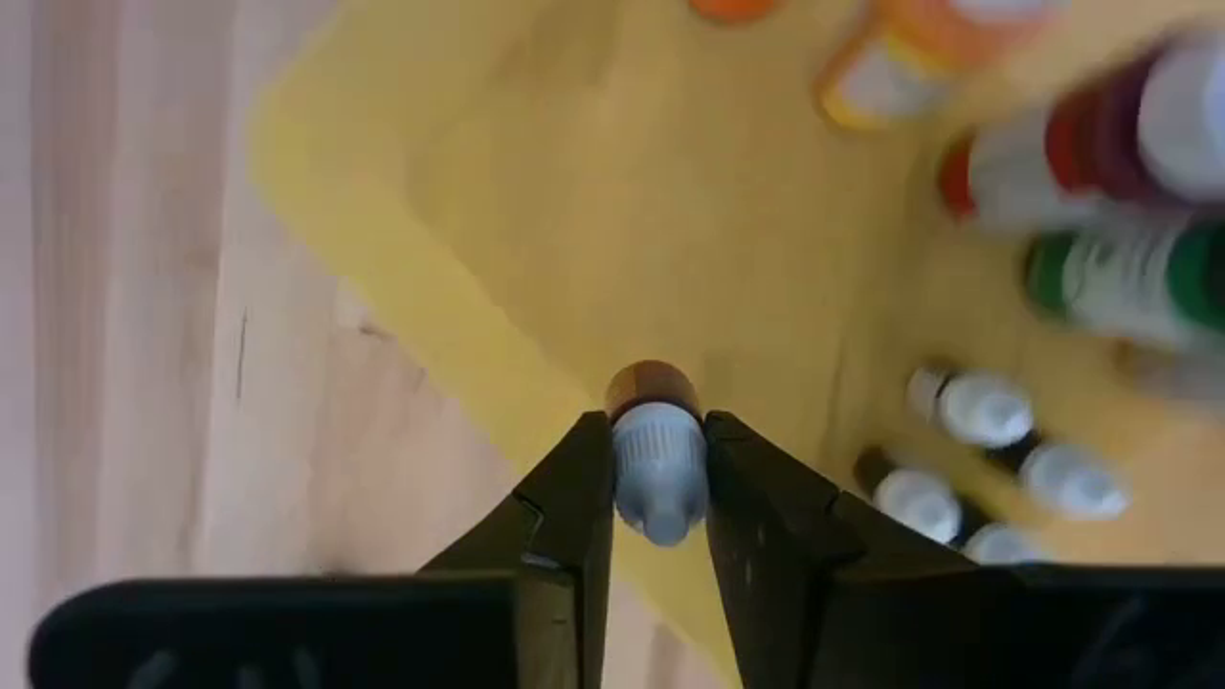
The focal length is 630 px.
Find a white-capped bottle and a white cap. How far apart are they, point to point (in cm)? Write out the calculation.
White-capped bottle: at (967, 400), depth ≈ 16.8 cm
White cap: at (657, 431), depth ≈ 10.0 cm
Gap across the image ≈ 9.0 cm
Depth gap = 16.8 − 10.0 = 6.8 cm
Distance = √(gap across the image² + depth gap²) = √(9.0² + 6.8²) = 11.3 cm
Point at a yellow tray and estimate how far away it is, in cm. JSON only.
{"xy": [559, 165], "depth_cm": 20.7}
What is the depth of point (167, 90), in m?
0.22
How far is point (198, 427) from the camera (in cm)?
23.3
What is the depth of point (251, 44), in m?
0.21
